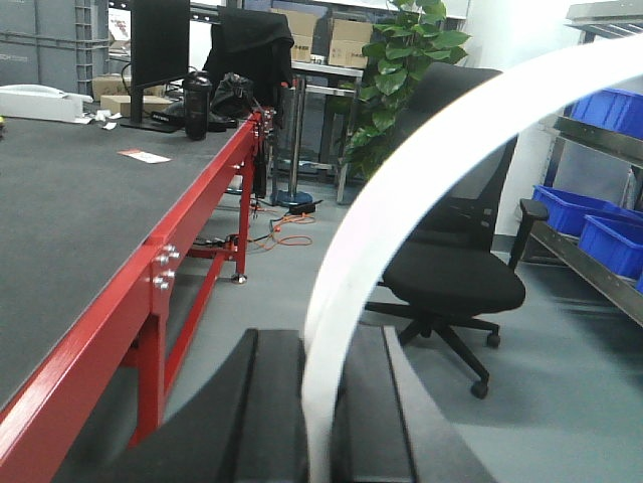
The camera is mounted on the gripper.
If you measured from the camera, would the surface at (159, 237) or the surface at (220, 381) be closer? the surface at (220, 381)
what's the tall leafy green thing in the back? it's a plant with big green leaves.
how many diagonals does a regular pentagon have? five diagonals
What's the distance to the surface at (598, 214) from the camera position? 8.4 ft
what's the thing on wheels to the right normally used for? it's an office chair, so it's normally used for sitting at a desk or workstation.
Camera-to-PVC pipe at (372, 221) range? 0.3 ft
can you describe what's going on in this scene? it looks like an indoor workspace with a long dark table on a red metal frame to the left and a black office chair to the right. a blurry white curved thing sweeps across the front of the view, with dark gripper parts at the bottom. further back there are cardboard boxes, a leafy green plant and shelves with blue bins.
